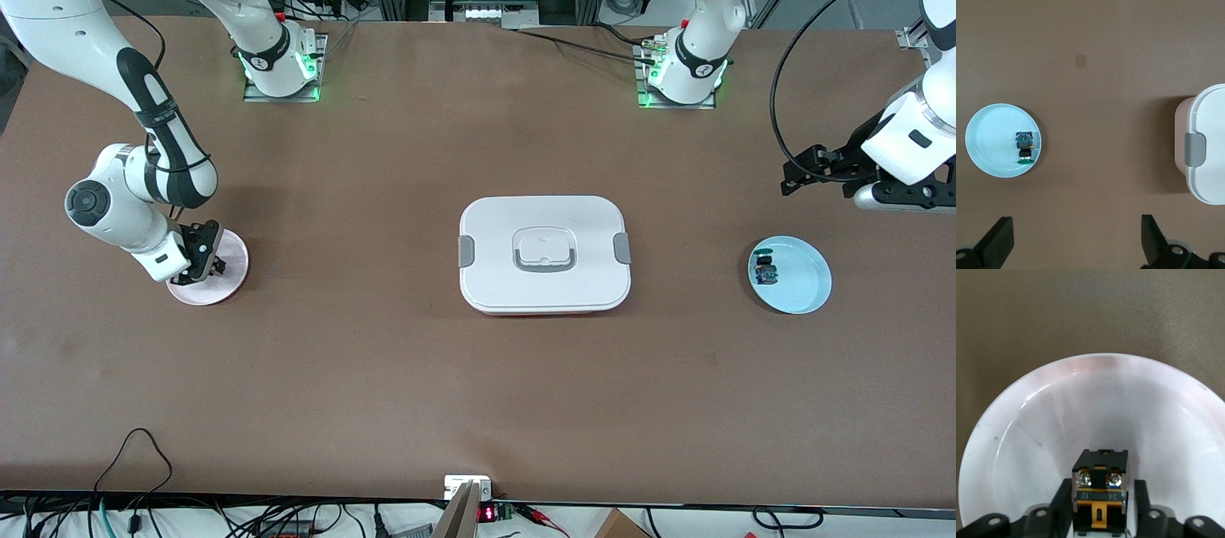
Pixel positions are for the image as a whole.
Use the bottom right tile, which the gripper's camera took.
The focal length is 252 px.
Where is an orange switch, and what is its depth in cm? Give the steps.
Pixel: (1099, 470)
Edges: (1071, 504), (1127, 503)
Apparent size = √((1127 - 1071)² + (504 - 503)²) = 56 px
True size ≈ 3.0 cm
Distance = focal length × true size / apparent size = 252 × 3.0 / 56 = 13.5 cm
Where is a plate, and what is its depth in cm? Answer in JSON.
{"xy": [1107, 396], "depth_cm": 15.3}
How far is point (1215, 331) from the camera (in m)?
0.149
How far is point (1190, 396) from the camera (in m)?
0.145
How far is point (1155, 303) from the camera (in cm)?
14.8
